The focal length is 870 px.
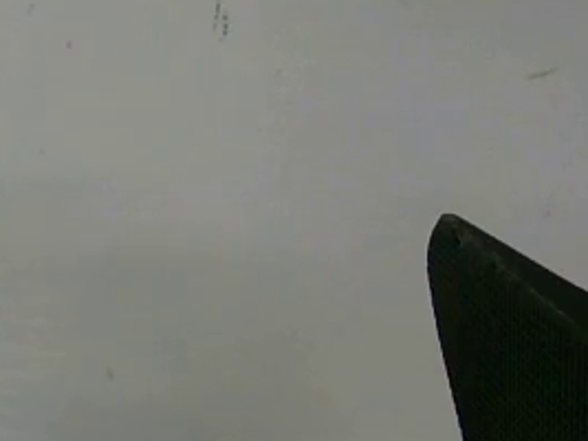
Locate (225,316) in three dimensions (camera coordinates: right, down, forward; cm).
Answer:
(-2.1, 2.9, 26.5)

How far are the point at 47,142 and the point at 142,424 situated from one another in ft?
0.33

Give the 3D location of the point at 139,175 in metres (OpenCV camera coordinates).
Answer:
(-0.051, -0.015, 0.284)

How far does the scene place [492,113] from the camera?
31.3 cm

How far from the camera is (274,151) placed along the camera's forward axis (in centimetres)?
29.4

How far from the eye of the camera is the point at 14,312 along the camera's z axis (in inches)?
10.12

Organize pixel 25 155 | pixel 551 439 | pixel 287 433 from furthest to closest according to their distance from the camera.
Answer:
pixel 25 155 > pixel 287 433 > pixel 551 439

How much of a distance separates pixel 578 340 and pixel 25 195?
0.22 meters

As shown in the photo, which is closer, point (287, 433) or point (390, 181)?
point (287, 433)

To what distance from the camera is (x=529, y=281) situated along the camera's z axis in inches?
4.47

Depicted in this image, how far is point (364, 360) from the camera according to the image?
0.27 meters

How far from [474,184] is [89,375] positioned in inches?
5.55

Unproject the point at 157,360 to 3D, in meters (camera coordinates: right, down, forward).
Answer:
(-0.040, 0.041, 0.256)

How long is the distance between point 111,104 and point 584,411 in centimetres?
23.0

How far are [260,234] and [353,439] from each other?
0.07 metres

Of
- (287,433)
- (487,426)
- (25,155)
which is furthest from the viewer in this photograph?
(25,155)

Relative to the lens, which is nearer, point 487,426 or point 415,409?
point 487,426

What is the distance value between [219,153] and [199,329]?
0.06 metres

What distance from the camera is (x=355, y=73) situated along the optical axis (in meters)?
0.31

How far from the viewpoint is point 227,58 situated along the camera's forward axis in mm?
310

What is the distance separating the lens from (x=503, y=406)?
0.387 feet

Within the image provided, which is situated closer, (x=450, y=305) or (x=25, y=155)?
(x=450, y=305)

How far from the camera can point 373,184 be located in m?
0.29
